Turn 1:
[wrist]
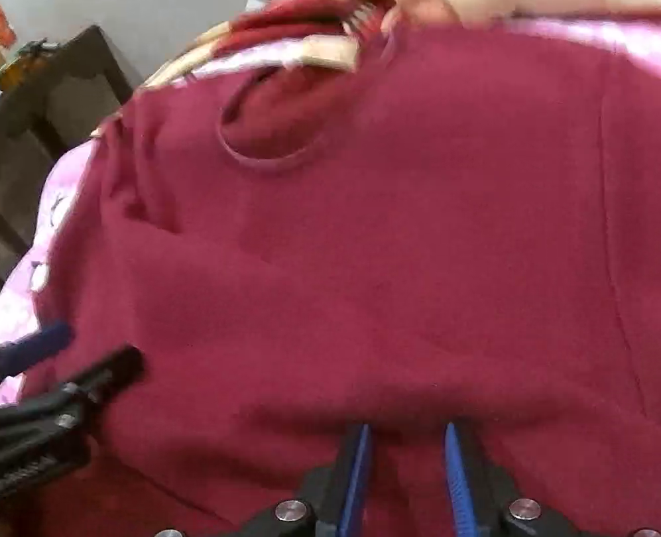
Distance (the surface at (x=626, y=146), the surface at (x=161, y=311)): 8.0 inches
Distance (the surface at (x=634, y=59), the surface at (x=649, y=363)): 5.0 inches
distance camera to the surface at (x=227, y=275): 6.8 inches
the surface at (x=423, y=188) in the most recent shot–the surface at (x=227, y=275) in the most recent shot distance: 3.5 inches
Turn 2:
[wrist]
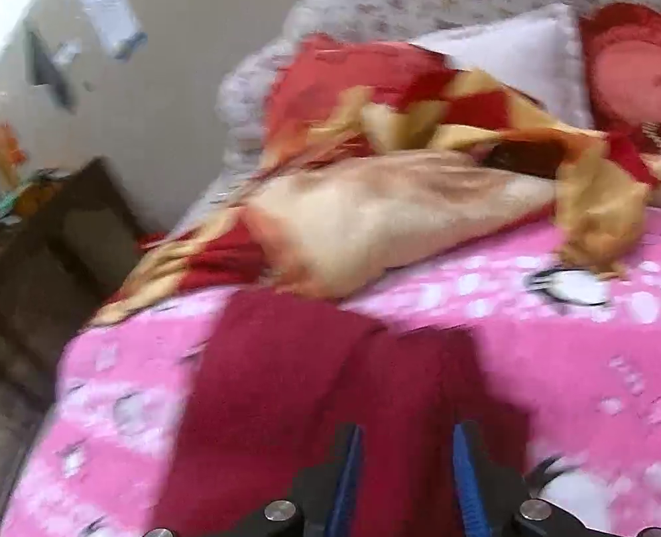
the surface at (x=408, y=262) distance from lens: 11.0 inches
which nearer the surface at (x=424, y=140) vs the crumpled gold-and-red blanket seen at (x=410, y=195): the crumpled gold-and-red blanket seen at (x=410, y=195)
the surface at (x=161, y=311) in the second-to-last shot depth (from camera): 7.1 inches
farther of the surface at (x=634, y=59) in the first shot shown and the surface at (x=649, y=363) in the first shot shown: the surface at (x=634, y=59) in the first shot shown
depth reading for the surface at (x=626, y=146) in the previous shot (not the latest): 4.3 inches
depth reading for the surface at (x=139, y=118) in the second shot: 55.7 inches
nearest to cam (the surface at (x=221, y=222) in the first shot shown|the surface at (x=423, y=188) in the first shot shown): the surface at (x=423, y=188) in the first shot shown
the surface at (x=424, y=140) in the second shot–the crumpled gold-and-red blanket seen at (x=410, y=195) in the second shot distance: 6.1 inches
